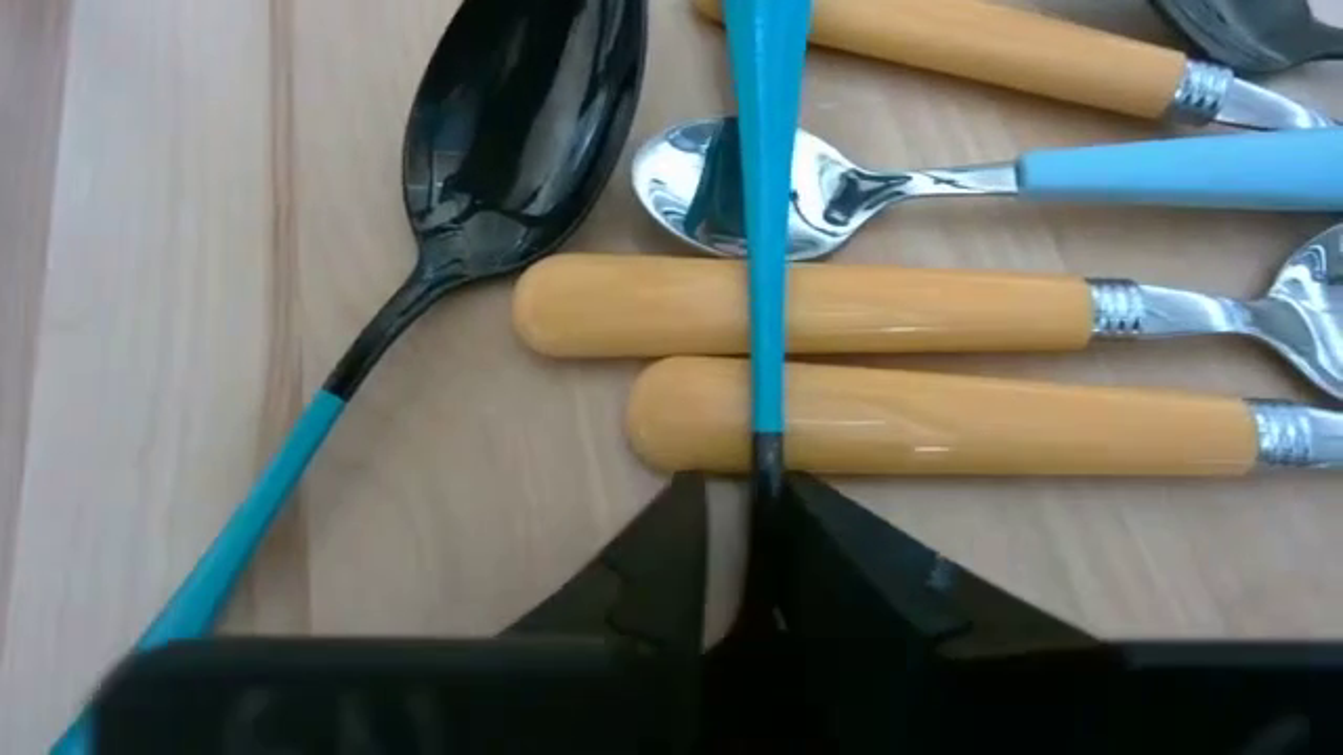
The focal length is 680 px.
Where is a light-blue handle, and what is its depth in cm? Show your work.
Pixel: (1247, 170)
Edge pixels: (1180, 139), (1180, 204)
Span in pixels = 204 - 139 = 65 px
True span: about 1.0 cm
Depth = focal length * true span / span in pixels = 680 * 1.0 / 65 = 10.5 cm
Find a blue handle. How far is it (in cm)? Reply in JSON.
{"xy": [766, 40], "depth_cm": 10.2}
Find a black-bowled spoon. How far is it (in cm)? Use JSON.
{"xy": [529, 87], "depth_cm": 10.2}
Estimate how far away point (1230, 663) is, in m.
0.034
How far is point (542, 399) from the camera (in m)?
0.101
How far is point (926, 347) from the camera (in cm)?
9.9
